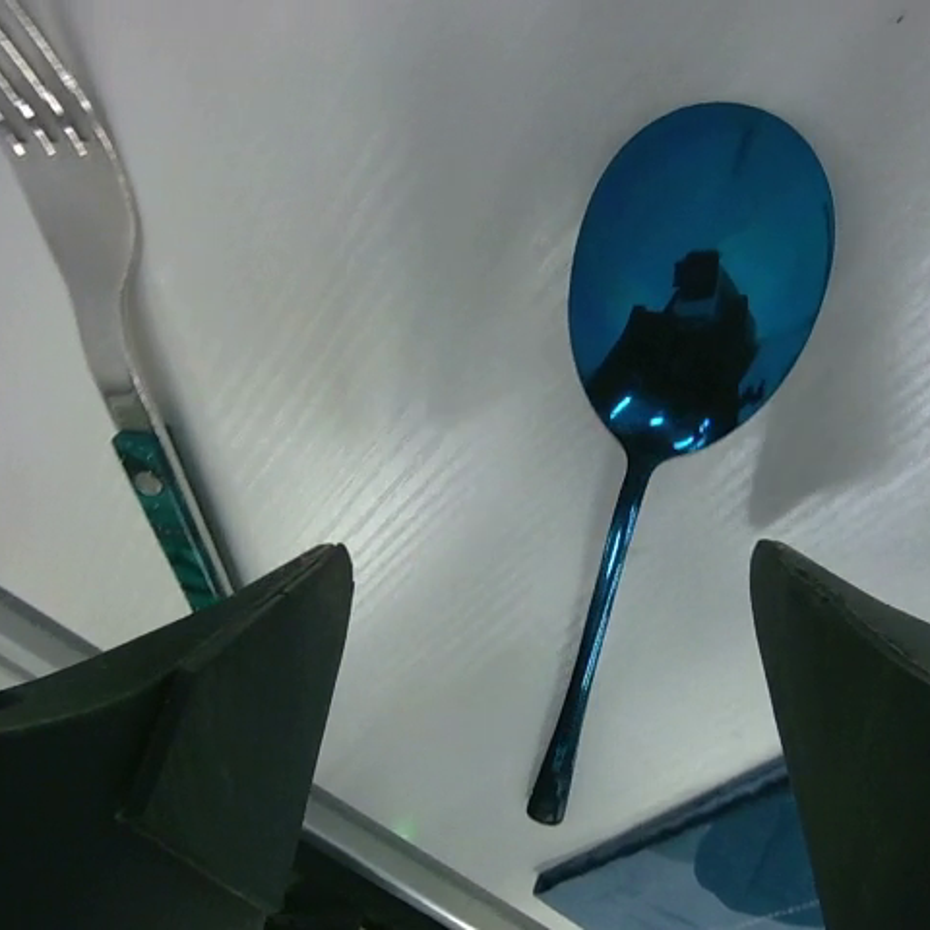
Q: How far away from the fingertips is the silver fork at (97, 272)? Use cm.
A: The silver fork at (97, 272) is 11.2 centimeters away.
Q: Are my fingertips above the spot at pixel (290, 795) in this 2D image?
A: Yes.
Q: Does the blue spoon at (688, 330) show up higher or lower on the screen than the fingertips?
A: The blue spoon at (688, 330) is higher in the photo.
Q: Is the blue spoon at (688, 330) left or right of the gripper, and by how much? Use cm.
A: 2.3 centimeters right, more or less.
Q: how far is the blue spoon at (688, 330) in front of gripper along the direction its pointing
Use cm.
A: It's 1.5 centimeters.
